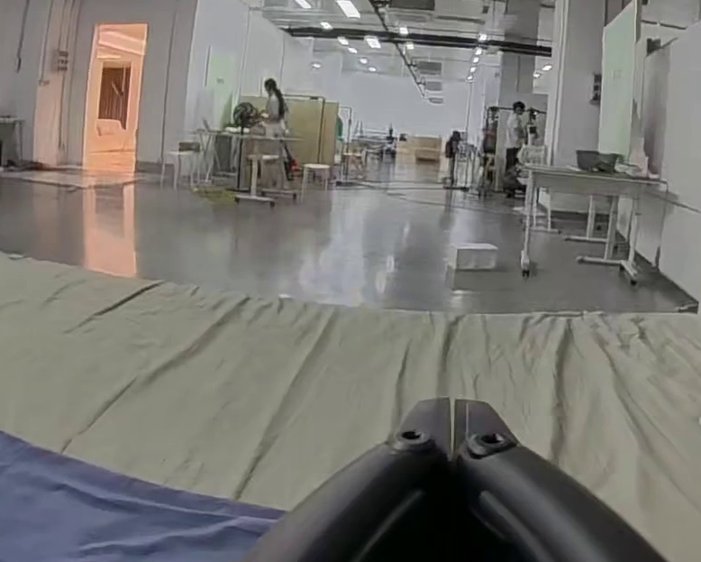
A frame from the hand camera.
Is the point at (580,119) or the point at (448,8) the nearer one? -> The point at (580,119) is closest.
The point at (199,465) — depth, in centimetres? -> It's roughly 55 centimetres from the lens.
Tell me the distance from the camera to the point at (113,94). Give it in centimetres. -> 721 centimetres.
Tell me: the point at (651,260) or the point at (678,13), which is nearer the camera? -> The point at (651,260), it seems.
